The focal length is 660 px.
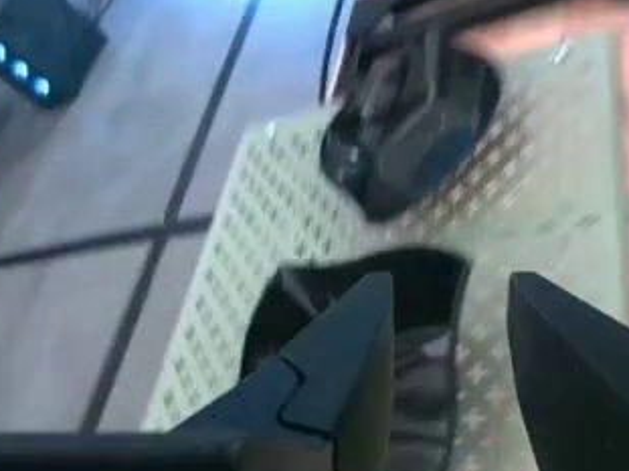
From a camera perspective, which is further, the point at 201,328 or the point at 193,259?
the point at 193,259

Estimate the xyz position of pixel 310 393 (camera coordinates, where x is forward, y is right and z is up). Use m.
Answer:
(0.067, 0.000, -0.016)

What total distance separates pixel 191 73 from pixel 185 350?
8.338 feet

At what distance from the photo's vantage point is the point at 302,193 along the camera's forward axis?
337mm

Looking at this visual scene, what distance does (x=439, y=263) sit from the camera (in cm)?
23.3

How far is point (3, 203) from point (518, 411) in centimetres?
320.8

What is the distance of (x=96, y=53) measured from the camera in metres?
3.394

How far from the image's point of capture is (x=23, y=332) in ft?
7.844

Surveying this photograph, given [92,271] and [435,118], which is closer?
[435,118]

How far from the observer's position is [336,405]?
0.212 feet

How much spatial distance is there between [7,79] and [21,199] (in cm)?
66.8

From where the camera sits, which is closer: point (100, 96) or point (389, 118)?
point (389, 118)

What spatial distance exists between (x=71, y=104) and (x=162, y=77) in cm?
64.9

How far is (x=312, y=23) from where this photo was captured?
2.395m

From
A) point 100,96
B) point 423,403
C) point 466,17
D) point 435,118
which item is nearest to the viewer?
point 423,403

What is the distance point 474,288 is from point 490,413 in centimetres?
4.9

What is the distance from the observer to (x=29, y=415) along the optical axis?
2101 mm

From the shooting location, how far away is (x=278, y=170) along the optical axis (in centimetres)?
35.9

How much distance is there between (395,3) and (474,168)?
371 millimetres

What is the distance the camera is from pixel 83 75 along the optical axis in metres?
3.338

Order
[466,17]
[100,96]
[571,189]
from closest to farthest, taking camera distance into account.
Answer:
1. [571,189]
2. [466,17]
3. [100,96]

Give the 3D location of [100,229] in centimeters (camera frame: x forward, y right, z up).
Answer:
(246.6, -76.0, 2.7)

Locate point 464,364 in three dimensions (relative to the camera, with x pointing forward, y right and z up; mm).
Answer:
(235, 54, -46)
